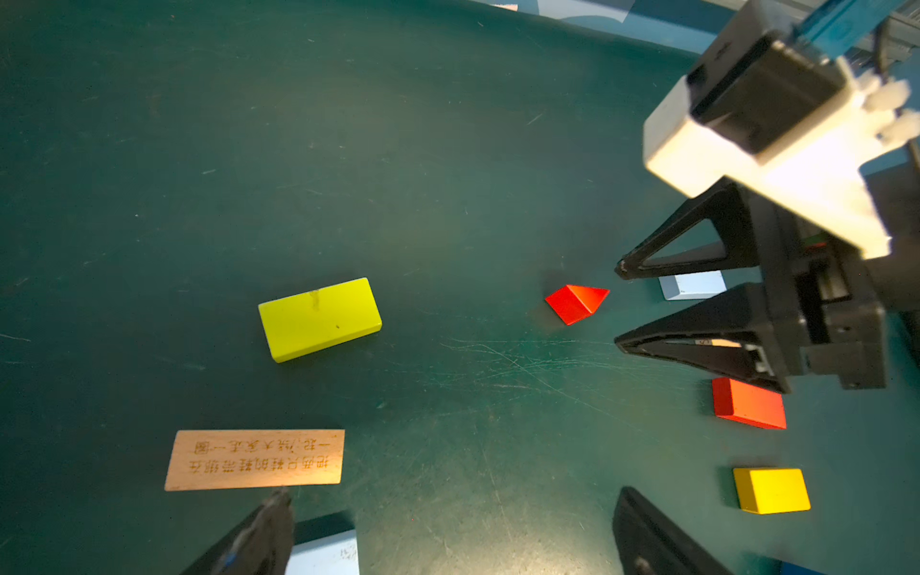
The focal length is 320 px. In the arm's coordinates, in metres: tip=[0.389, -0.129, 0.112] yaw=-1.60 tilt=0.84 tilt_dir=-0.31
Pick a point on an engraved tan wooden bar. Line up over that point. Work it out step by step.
Engraved tan wooden bar: at (257, 458)
Going straight down, the gripper lands at: (406, 446)
Offset right in the picture: about -0.074 m
Offset up in the picture: about -0.003 m
Picture right, in the arm's axes = (cos(yaw), sin(yaw)) = (cos(-1.60), sin(-1.60)) = (-0.029, -1.000)
Picture up, in the arm's axes = (-sin(yaw), cos(yaw)) = (1.000, -0.029)
Move = offset right * picture right + offset up * picture up = -0.074 * (-0.029, -1.000) + (-0.003) * (1.000, -0.029) = (-0.001, 0.074) m
Goal = tip + move = (0.389, -0.129) + (-0.001, 0.074) = (0.388, -0.055) m
Distance to move = sqrt((-0.001)^2 + 0.074^2) = 0.074 m
Lined up before moving (within 0.02 m)? 0.074 >= 0.02, so no
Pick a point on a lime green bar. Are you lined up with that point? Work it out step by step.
Lime green bar: at (322, 319)
Going straight down, the gripper lands at: (406, 446)
Offset right in the picture: about -0.052 m
Offset up in the picture: about 0.064 m
Picture right, in the arm's axes = (cos(yaw), sin(yaw)) = (cos(-1.60), sin(-1.60)) = (-0.029, -1.000)
Picture up, in the arm's axes = (-sin(yaw), cos(yaw)) = (1.000, -0.029)
Move = offset right * picture right + offset up * picture up = -0.052 * (-0.029, -1.000) + 0.064 * (1.000, -0.029) = (0.066, 0.050) m
Goal = tip + move = (0.389, -0.129) + (0.066, 0.050) = (0.455, -0.079) m
Distance to move = sqrt(0.066^2 + 0.050^2) = 0.083 m
Lined up (within 0.02 m)? 0.083 >= 0.02, so no
